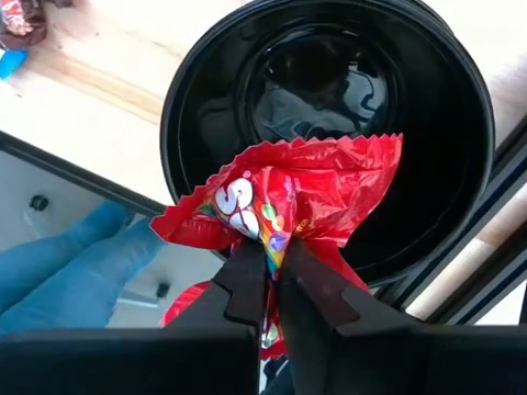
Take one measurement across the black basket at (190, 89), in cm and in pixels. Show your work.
Actual size ≈ 13.7 cm
Opposite edges: (186, 54), (486, 179)
Size in pixels = √((486 - 186)² + (179 - 54)²) = 325 px
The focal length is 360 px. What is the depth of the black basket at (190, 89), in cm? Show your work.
Depth = focal length · actual size / size in pixels = 360 · 13.7 / 325 = 15.2 cm
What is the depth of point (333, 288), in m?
0.073
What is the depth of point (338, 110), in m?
0.257
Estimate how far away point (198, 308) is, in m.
0.064
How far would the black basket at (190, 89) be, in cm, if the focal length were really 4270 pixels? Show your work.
Depth = focal length · actual size / size in pixels = 4270 · 13.7 / 325 = 180.0 cm
